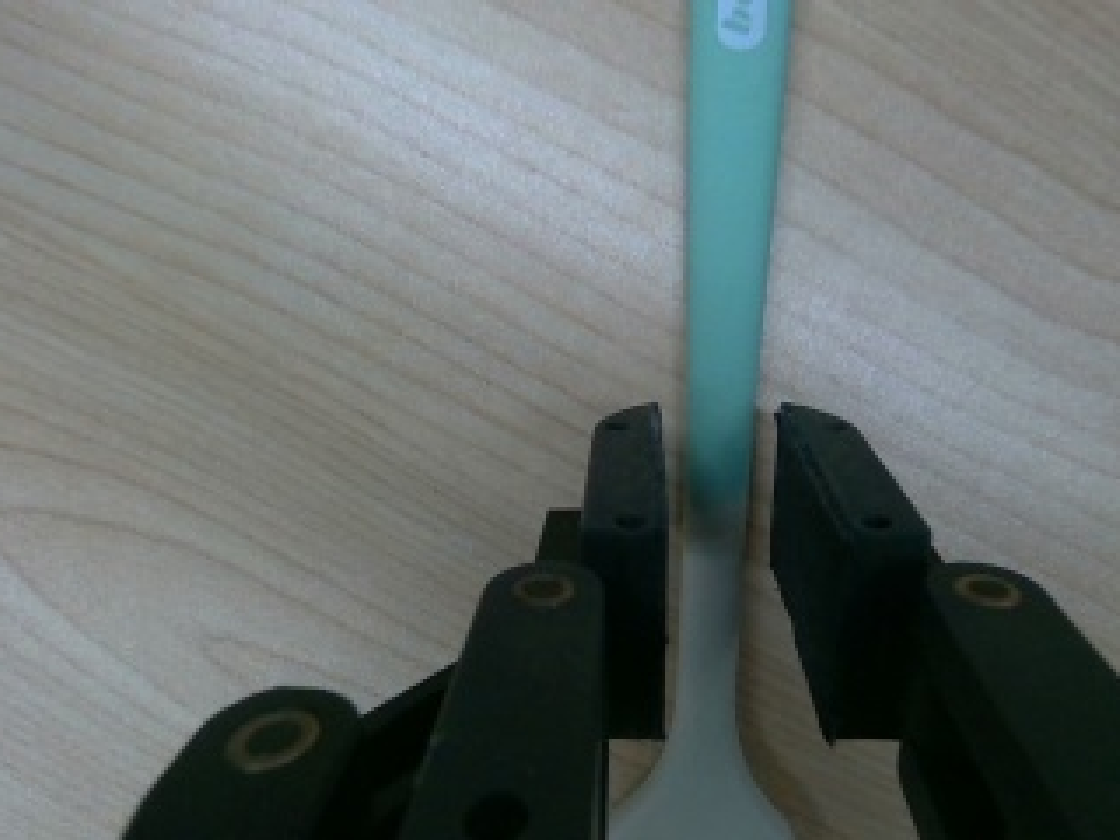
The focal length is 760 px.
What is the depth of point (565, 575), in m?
0.07
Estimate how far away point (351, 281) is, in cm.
11.6
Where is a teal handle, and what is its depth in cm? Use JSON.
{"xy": [719, 372], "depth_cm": 9.8}
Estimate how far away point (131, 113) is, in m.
0.12
